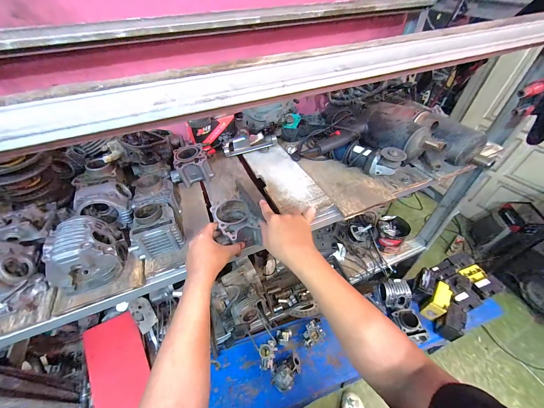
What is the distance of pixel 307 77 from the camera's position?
0.326m

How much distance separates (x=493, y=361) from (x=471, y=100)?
5.210ft

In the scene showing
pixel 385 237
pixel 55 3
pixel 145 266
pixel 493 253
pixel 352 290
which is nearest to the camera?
pixel 352 290

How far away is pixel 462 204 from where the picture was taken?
177.9cm

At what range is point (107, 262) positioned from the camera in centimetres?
48.7

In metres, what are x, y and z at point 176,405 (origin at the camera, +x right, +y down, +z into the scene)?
(-0.121, 0.255, 0.291)

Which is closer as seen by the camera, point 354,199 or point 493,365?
point 354,199

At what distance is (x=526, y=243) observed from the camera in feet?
4.586

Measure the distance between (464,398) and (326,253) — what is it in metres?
0.824

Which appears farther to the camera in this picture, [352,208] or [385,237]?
[385,237]

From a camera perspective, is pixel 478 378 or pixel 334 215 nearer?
pixel 334 215

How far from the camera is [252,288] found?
0.859 meters

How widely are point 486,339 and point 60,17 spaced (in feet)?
7.337

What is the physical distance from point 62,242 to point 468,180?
1.342 metres

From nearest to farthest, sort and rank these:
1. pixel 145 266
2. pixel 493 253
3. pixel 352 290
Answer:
pixel 352 290 → pixel 145 266 → pixel 493 253

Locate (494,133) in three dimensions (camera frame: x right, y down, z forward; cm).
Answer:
(80.0, -25.2, 82.6)

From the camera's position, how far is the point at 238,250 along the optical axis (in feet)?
1.636

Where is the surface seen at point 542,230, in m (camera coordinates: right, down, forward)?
(1.594, 0.158, 1.355)

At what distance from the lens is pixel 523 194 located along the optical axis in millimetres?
1514

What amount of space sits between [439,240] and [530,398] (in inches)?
36.40

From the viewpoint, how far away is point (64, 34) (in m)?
0.538

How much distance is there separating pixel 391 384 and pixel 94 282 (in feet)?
1.921

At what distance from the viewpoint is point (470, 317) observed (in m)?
0.994
